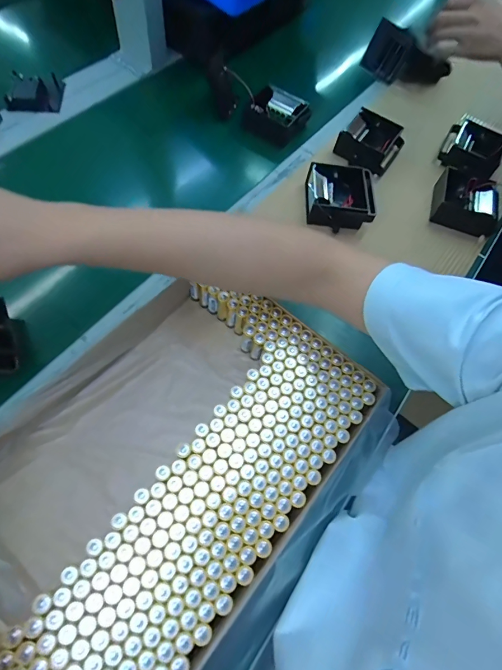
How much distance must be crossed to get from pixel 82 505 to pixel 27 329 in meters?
0.23

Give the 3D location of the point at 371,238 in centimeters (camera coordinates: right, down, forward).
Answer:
(24.3, -19.5, 76.8)

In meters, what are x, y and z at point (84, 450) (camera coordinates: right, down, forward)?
(-0.166, 0.115, 0.392)

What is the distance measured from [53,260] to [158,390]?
0.583 ft

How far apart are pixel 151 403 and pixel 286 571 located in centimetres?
20.5

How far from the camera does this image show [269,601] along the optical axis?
0.32 metres

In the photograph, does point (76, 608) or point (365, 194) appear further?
point (365, 194)

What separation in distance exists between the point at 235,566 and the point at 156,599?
0.212 feet

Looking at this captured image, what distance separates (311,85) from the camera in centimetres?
97.5

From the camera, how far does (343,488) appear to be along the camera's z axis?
1.249ft

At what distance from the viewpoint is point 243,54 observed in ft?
2.88

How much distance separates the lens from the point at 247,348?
44.9cm

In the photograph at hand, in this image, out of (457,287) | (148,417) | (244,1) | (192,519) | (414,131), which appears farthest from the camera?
(414,131)

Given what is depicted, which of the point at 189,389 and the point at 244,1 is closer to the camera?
the point at 189,389

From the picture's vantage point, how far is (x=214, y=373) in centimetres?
44.3

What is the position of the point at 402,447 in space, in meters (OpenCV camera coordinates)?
(0.158, 0.117, 0.403)

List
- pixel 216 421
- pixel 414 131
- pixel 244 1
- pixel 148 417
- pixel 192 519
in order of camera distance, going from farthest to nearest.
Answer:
pixel 414 131 > pixel 244 1 > pixel 148 417 > pixel 216 421 > pixel 192 519

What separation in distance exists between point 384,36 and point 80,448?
2.834ft

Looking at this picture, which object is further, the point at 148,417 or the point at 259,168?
the point at 259,168

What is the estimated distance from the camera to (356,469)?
39.6 cm

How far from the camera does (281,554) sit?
33.1 cm

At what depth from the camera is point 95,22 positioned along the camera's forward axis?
0.93 m

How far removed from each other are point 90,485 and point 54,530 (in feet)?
0.15
